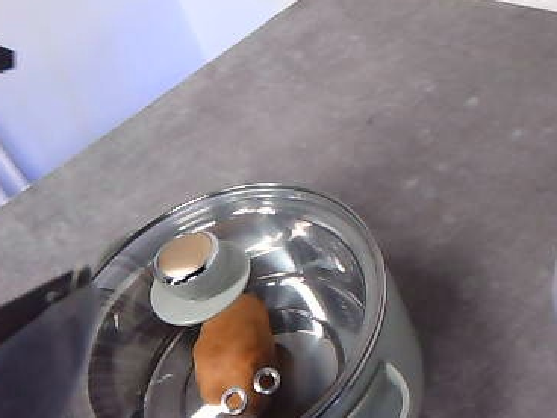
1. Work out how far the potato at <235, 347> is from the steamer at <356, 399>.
about 11.1 cm
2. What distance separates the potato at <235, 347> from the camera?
about 49.8 cm
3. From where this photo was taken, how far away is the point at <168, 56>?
about 168.5 cm
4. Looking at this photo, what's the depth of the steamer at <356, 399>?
about 42.0 cm
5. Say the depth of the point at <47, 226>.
about 85.4 cm
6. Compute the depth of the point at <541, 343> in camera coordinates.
about 53.5 cm
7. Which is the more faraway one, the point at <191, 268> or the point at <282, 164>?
the point at <282, 164>
